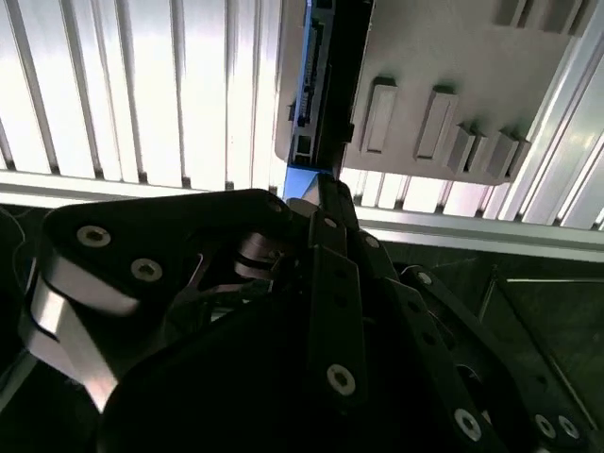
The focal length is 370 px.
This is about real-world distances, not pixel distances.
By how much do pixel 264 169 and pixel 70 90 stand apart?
17.0 centimetres

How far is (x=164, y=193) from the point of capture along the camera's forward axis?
351 millimetres

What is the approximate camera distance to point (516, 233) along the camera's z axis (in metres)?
0.368

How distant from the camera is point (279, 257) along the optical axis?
11.2 centimetres

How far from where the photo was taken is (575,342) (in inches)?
57.10

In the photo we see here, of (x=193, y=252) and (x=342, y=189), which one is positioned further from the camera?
(x=342, y=189)

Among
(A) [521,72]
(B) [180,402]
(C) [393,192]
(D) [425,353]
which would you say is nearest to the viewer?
(B) [180,402]

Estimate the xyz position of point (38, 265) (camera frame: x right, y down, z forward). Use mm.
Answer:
(-53, 8, 74)

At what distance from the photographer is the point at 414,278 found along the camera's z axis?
116 mm

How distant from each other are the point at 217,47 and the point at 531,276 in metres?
1.303

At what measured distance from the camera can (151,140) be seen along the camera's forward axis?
32.2 cm

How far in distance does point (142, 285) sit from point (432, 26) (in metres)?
0.276

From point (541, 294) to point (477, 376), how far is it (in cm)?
150.3

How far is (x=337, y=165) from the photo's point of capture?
0.165 meters

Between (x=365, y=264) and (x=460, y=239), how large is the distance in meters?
0.291

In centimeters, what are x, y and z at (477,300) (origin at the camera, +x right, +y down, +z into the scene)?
(70.5, 30.5, 148.9)

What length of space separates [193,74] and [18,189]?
20.9 cm

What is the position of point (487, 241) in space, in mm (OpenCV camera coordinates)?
(185, 16, 370)

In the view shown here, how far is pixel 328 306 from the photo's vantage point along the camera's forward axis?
81mm

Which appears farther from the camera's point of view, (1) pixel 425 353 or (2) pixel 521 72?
(2) pixel 521 72

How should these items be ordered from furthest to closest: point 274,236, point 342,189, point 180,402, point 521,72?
point 521,72 > point 342,189 > point 274,236 > point 180,402

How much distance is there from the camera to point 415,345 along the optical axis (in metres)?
0.080
